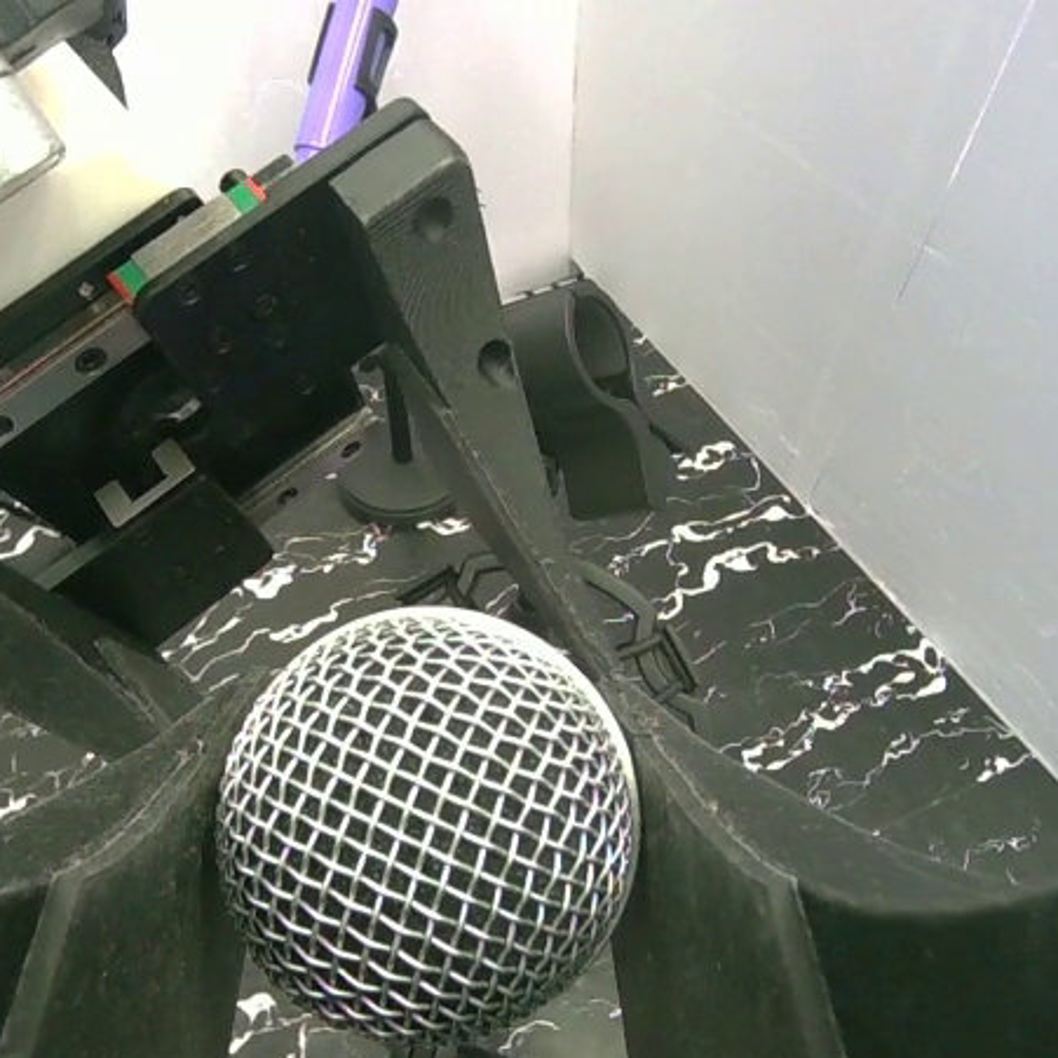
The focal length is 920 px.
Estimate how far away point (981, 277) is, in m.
0.521
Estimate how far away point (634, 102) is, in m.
0.773
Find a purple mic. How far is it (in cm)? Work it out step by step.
Position in the image: (334, 92)
Endpoints: (312, 69), (377, 89)
Size in the image = sqrt((377 - 312)^2 + (89 - 69)^2) = 68 px
Physical size: about 3.8 cm
Distance = focal length * physical size / size in the image = 920 * 3.8 / 68 = 51.4 cm
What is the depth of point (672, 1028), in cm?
9.7
